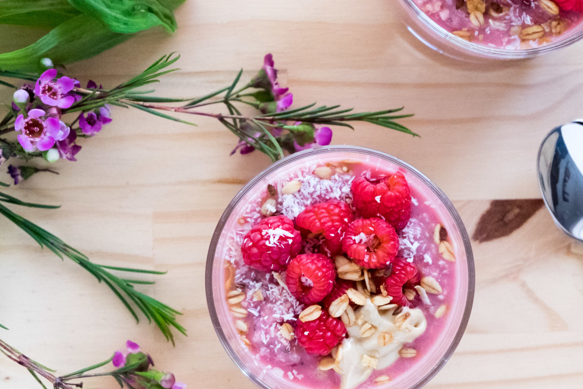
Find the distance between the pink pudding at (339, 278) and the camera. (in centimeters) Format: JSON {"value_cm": 25.4}
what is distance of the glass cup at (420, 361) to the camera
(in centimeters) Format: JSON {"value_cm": 26.9}
